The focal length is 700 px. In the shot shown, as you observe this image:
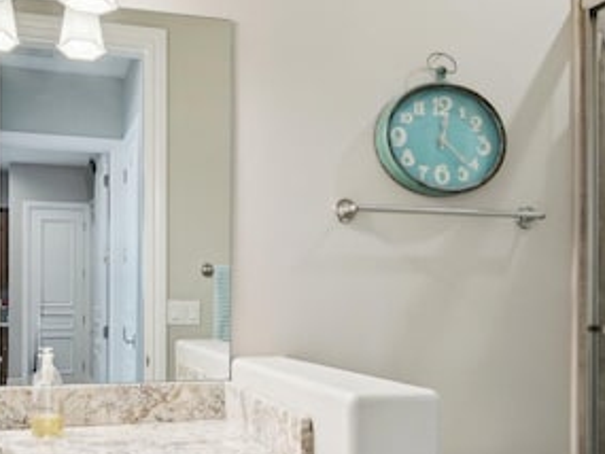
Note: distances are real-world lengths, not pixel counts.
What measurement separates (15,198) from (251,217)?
569mm

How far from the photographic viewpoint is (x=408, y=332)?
1.90 meters

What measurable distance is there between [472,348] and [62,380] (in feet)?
3.63

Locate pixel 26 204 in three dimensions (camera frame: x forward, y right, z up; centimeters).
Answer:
(155, -63, 5)

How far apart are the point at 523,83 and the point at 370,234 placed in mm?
637

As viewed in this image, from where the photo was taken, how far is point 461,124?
78.2 inches

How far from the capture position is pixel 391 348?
1.88 m

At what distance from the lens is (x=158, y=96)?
5.58 feet

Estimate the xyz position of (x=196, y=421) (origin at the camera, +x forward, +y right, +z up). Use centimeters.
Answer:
(163, -26, -47)

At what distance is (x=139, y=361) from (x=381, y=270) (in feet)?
2.24

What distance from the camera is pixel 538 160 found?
6.91ft

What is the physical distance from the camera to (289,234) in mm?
1795

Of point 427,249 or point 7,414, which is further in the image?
point 427,249

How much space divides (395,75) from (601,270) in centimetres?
78

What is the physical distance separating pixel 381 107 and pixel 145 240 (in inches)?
28.4

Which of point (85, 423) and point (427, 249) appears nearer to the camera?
point (85, 423)

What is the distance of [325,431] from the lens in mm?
1178

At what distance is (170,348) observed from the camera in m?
1.65

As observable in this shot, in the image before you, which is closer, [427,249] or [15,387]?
[15,387]

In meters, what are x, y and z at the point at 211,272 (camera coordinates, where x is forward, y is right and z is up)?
(1.69, -0.23, -0.11)

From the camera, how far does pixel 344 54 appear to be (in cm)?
190
